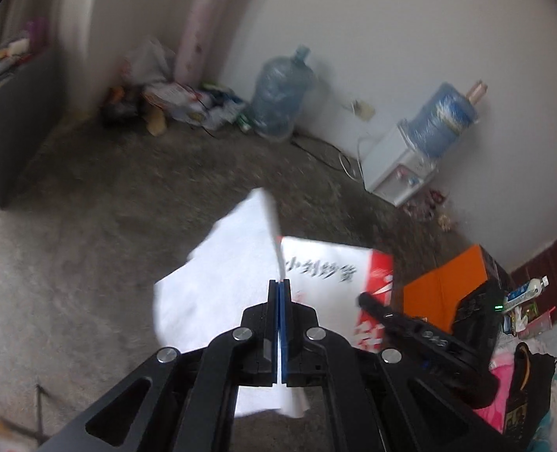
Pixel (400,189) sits 120.3 cm from the camera.
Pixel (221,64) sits 108.9 cm from the camera.
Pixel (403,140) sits 102.5 cm from the camera.
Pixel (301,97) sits 100.2 cm from the camera.
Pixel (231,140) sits 103.4 cm from the camera.
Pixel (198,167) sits 87.5 cm from the camera.
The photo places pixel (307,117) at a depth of 126.9 cm.
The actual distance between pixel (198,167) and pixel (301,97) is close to 57.1 cm.
